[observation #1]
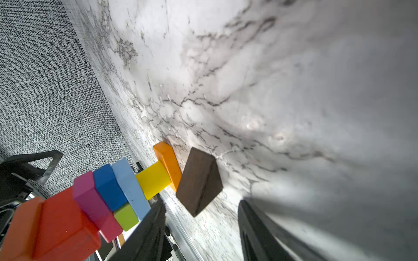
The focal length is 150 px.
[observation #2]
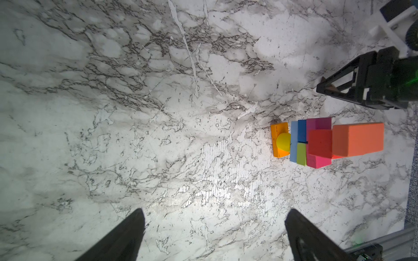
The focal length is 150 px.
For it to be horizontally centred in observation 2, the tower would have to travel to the left.
